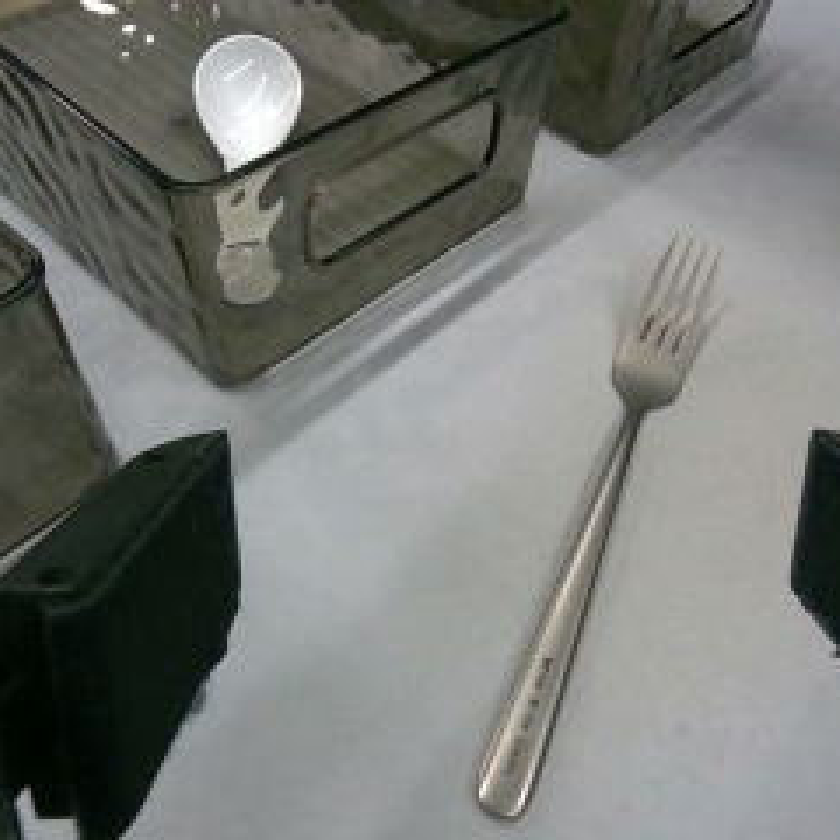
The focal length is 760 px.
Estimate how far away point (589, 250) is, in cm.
29.3
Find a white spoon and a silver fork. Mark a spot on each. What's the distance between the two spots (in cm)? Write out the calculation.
White spoon: pixel (250, 78), depth ~ 30.3 cm
Silver fork: pixel (663, 341), depth ~ 26.5 cm
Gap across the image ~ 19.0 cm
Depth gap = 30.3 - 26.5 = 3.8 cm
Total distance = sqrt(gap across the image**2 + depth gap**2) = sqrt(19.0**2 + 3.8**2) = 19.4 cm
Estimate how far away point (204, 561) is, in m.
0.087
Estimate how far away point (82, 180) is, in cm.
21.5
